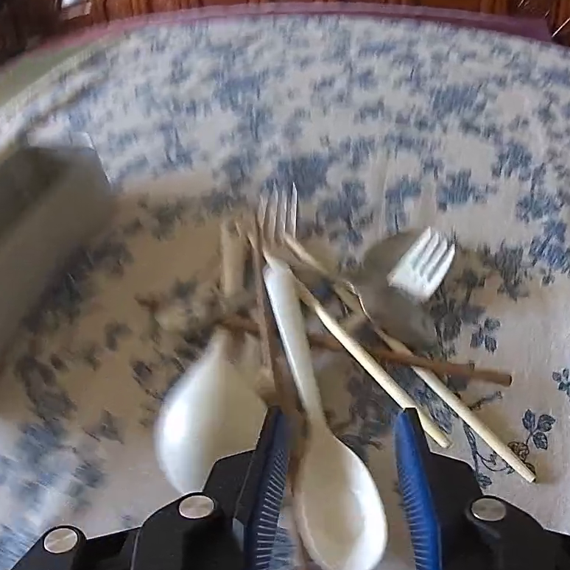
Operator: If the long white spoon near (336,507) is the reference, is the metal fork near (276,207) farther from the camera or closer?
Robot: Farther
Operator: To place the long white spoon near (336,507) at the white soup spoon near (205,411), which direction across the image would it travel, left or right?
Robot: Left
Operator: With respect to the white plastic fork near (422,263), is the long white spoon near (336,507) on the right or the left as seen in the photo?
Robot: Left
Operator: In the photo, is the white plastic fork near (422,263) right or left of the metal fork near (276,207)?
Robot: Right
Operator: When the metal fork near (276,207) is moved to the long white spoon near (336,507), is the motion up or down in the image?
Robot: Down
Operator: The metal fork near (276,207) is fixed. To meet it, should the white soup spoon near (205,411) go farther from the camera or closer to the camera? Reply with one of those two words.
Robot: Farther
Operator: When the white plastic fork near (422,263) is moved to the long white spoon near (336,507), is the motion up or down in the image?
Robot: Down
